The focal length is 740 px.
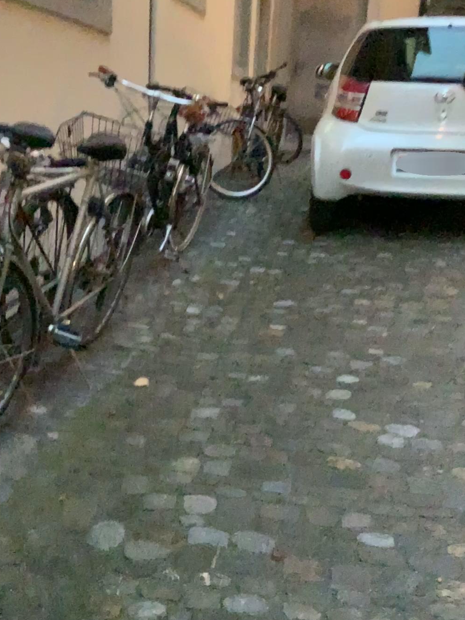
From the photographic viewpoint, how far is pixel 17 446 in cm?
236

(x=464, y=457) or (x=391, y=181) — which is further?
(x=391, y=181)

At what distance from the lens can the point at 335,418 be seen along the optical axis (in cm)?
260

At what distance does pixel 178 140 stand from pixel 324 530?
292 cm

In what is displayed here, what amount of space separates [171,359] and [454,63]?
9.90 feet

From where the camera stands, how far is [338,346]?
10.7ft

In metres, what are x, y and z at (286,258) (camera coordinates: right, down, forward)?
(0.34, -0.32, 4.64)

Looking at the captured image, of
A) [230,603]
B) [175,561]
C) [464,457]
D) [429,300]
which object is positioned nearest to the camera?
[230,603]

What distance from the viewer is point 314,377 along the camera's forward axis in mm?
2930

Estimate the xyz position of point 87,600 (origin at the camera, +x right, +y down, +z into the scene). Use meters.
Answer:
(-0.34, 0.68, 1.73)

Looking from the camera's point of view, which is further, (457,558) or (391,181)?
(391,181)

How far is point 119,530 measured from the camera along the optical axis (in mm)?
1989

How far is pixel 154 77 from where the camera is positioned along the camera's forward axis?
4.81 m

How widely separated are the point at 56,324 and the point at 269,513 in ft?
3.25

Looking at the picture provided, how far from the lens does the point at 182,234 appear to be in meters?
4.65

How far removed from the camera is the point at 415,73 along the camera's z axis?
4959mm

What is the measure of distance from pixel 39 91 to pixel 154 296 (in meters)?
1.16

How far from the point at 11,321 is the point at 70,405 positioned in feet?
1.28

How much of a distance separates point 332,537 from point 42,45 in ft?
8.12

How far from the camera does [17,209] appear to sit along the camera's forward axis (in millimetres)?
2656

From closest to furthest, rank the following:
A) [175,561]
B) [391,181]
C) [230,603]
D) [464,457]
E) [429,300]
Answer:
[230,603]
[175,561]
[464,457]
[429,300]
[391,181]

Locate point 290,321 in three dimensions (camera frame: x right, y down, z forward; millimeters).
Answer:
(274, 54, 3535)
